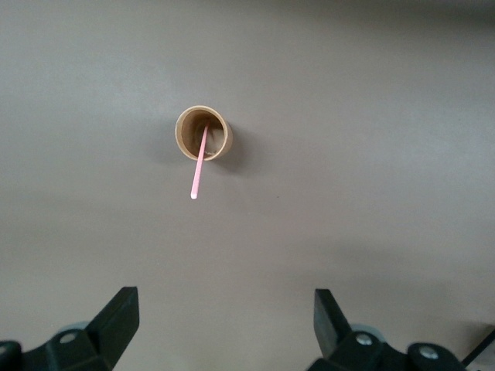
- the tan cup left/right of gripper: Left.
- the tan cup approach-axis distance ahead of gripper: 35.4 cm.
